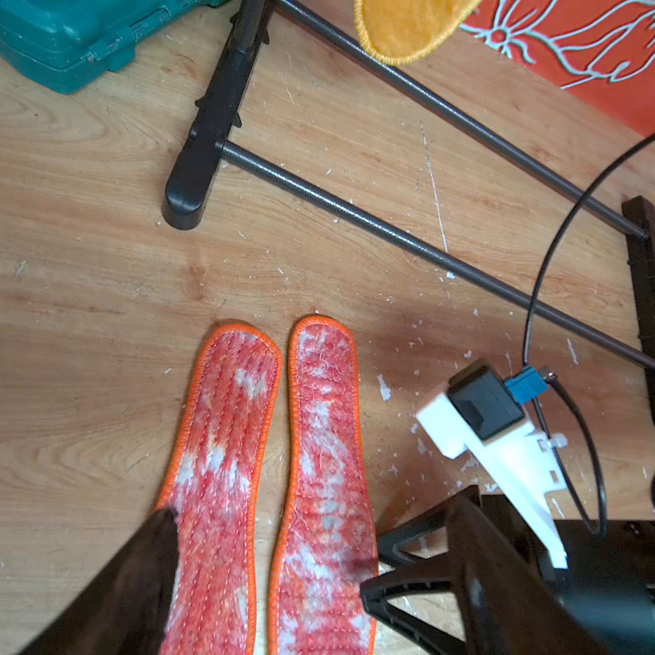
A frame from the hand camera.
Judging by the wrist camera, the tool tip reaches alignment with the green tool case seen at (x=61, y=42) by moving up.
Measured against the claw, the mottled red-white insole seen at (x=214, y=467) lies left.
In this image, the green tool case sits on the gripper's left.
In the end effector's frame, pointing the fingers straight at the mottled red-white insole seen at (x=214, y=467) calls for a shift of 2 inches left and 4 inches down.
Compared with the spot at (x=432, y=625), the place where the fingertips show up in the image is higher.
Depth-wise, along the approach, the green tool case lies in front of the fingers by 8 inches.
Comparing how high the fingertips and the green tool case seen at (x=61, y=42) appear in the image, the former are lower.
